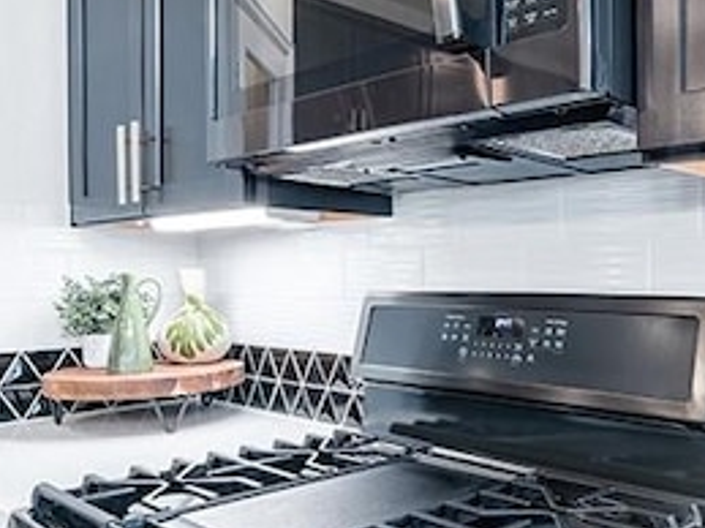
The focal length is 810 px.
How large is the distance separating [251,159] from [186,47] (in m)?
0.39

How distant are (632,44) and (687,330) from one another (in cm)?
42

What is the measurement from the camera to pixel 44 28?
2158 millimetres

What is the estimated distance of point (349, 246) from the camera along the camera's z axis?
1780 millimetres

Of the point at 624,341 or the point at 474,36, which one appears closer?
the point at 474,36

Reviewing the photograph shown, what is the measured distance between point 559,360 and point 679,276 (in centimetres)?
23

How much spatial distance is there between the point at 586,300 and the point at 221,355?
1101mm

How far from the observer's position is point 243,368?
6.79 ft

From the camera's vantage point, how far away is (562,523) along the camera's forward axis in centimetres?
97

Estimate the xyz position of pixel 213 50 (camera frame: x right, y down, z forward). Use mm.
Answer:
(-211, -351, 1435)

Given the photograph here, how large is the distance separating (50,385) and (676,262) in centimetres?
135

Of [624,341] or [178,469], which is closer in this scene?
[624,341]

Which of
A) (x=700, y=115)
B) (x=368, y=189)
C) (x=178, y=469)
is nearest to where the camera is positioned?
(x=700, y=115)

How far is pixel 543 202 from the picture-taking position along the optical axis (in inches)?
52.8

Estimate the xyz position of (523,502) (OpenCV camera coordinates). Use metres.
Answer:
(0.24, 0.33, 1.08)

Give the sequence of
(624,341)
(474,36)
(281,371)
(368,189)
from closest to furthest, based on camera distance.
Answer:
(474,36) < (624,341) < (368,189) < (281,371)

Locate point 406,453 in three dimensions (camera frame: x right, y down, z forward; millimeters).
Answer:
(100, 325, 1396)

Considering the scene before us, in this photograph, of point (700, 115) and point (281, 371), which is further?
point (281, 371)

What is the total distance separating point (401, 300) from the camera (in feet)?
5.04

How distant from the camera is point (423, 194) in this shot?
1587 millimetres

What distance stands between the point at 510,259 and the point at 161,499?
25.8 inches

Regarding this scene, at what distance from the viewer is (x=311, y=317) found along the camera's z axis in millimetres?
1898

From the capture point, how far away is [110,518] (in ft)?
3.59
